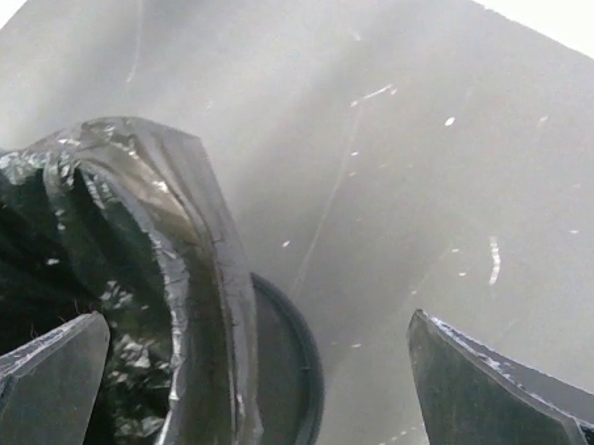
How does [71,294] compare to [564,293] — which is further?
[564,293]

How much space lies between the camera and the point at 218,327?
0.226 m

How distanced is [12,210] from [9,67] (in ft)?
1.518

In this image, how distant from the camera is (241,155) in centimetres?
52.4

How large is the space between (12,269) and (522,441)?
0.321 meters

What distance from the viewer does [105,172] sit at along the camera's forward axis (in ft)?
0.778

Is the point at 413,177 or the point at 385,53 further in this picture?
the point at 385,53

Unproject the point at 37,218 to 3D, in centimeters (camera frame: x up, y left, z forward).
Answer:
(0.2, 14.7, 28.4)

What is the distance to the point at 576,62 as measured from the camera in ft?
1.560

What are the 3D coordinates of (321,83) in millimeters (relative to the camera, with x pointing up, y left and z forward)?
(140, -24, 531)

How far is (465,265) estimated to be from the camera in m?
0.437

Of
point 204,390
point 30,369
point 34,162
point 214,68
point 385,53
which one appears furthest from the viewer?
point 214,68

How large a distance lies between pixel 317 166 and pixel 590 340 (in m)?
0.271

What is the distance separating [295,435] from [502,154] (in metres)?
0.300

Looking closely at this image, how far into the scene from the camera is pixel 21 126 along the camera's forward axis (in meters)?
0.611

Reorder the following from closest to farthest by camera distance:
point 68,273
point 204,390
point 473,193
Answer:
point 204,390 → point 68,273 → point 473,193

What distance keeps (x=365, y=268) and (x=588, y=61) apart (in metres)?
0.268

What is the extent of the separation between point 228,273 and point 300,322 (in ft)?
0.713

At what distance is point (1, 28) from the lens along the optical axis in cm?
67.9

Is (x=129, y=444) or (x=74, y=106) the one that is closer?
(x=129, y=444)

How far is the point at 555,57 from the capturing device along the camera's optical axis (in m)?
0.482

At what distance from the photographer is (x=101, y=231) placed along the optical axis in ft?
0.890

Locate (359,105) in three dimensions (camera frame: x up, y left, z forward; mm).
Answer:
(113, -60, 512)
